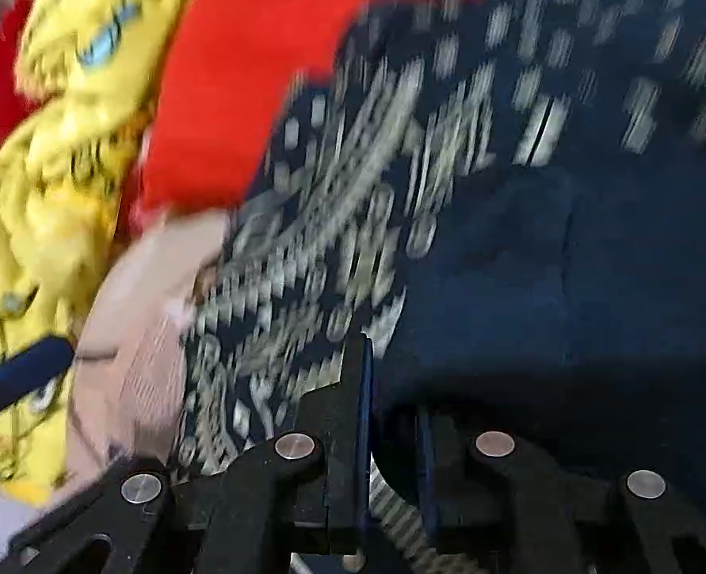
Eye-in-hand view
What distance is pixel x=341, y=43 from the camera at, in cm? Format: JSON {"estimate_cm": 21.5}
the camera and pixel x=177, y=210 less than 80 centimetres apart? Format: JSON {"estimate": true}
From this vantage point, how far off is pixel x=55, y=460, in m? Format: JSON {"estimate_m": 0.353}
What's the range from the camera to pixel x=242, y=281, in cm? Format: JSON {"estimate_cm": 22.9}
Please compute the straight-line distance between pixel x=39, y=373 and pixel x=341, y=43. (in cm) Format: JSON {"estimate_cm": 20.3}
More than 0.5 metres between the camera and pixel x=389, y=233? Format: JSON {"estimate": false}
